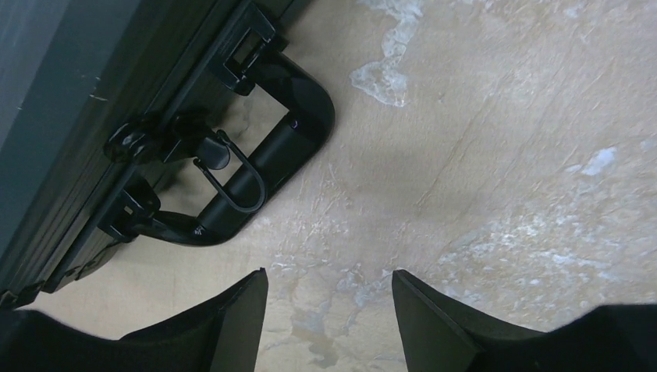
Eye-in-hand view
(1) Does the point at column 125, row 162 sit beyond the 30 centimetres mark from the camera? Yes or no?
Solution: No
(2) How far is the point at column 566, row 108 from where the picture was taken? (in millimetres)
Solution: Approximately 157 millimetres.
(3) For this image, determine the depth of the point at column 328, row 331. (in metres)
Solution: The camera is 0.232 metres from the point at column 328, row 331.
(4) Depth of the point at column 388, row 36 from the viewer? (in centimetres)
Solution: 17.3 centimetres from the camera.
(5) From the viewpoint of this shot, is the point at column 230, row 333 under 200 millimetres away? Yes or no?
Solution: Yes
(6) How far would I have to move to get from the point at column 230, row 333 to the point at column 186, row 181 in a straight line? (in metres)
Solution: Approximately 0.169 metres.
